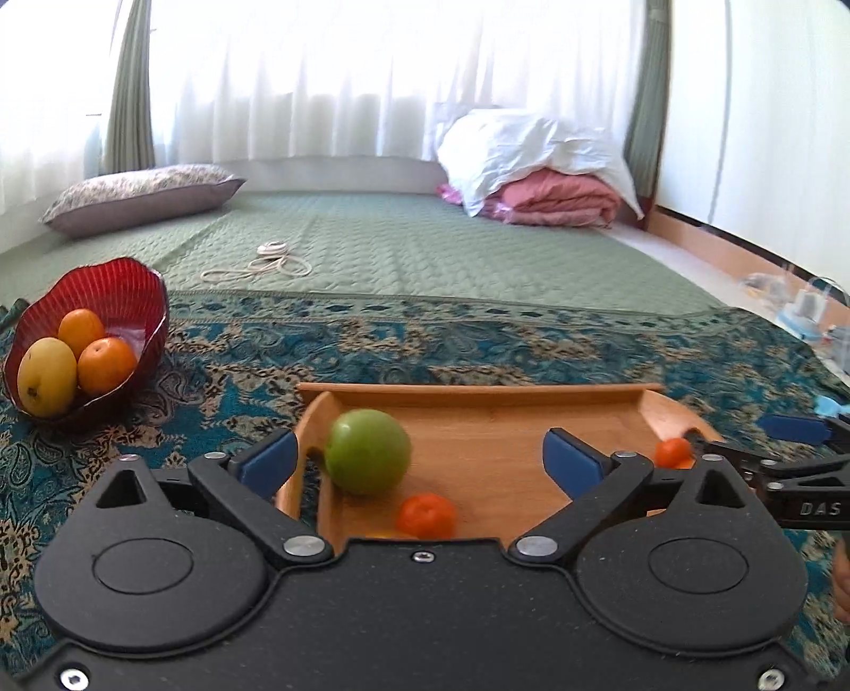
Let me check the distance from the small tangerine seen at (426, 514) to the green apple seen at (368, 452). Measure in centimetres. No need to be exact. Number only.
5
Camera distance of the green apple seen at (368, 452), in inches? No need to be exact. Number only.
9
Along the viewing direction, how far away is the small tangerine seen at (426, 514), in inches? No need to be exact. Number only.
8
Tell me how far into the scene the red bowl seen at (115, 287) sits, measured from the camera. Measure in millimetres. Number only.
358
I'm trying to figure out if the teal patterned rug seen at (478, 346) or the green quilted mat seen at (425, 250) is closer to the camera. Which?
teal patterned rug
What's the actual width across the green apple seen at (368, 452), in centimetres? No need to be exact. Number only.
6
